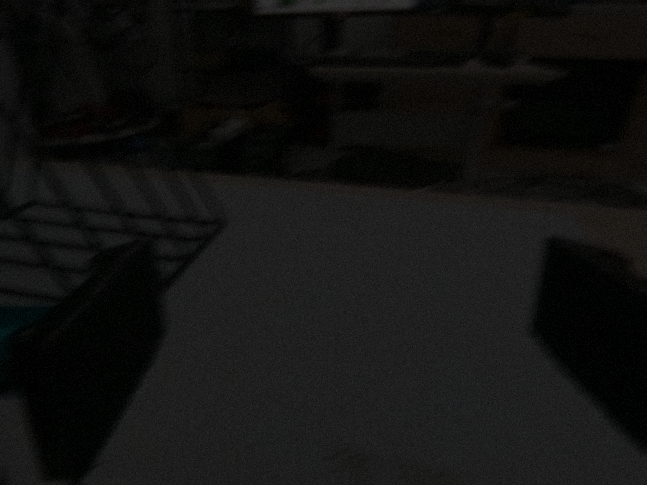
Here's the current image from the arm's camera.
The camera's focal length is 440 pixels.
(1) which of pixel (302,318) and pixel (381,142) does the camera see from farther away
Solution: pixel (381,142)
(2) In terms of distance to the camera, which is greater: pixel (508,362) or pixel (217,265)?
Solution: pixel (217,265)
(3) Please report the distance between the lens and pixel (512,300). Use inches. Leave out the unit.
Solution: 10.9
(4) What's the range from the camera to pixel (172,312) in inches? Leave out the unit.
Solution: 10.1
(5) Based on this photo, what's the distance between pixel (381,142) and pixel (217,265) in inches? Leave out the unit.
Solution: 66.8
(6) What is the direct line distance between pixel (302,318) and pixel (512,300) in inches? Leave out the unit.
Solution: 5.2
